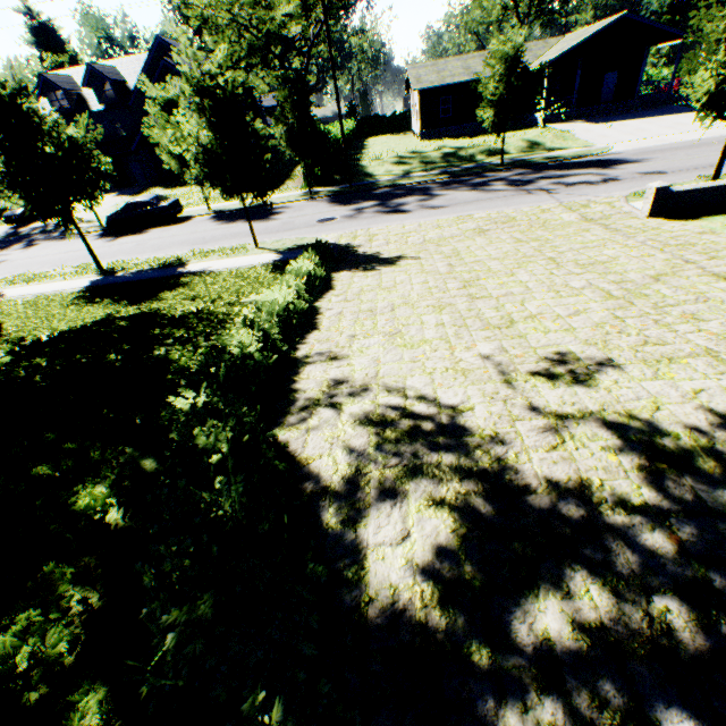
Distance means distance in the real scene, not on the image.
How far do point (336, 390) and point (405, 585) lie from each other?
8.93 feet

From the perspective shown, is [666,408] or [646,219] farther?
[646,219]

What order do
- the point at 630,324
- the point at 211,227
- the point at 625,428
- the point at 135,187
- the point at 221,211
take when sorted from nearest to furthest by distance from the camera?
the point at 625,428 → the point at 630,324 → the point at 211,227 → the point at 221,211 → the point at 135,187

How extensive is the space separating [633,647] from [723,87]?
17.0 metres

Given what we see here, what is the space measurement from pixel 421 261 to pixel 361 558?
894cm

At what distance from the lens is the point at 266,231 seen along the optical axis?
57.2ft

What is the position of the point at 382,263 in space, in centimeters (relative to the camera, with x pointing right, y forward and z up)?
(60, 1088, 298)

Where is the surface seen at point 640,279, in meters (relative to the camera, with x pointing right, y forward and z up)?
(5.35, 7.00, 1.61)

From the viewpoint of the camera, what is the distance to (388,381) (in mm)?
5059

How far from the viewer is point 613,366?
4.62m

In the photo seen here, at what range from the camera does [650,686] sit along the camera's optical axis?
6.97ft

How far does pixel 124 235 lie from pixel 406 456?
2523 centimetres

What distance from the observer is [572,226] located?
1167 centimetres

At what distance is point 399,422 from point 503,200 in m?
15.0

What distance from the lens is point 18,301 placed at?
1372cm

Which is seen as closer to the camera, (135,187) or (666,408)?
(666,408)

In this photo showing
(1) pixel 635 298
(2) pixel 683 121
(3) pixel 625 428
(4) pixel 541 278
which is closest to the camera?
(3) pixel 625 428

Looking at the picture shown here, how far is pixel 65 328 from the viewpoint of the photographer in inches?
357

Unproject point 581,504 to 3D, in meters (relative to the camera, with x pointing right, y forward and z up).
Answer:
(1.86, 3.09, -1.20)

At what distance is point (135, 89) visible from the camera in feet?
114

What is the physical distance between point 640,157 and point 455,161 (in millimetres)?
11583

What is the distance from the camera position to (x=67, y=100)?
36031mm

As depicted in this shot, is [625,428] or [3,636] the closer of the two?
[3,636]
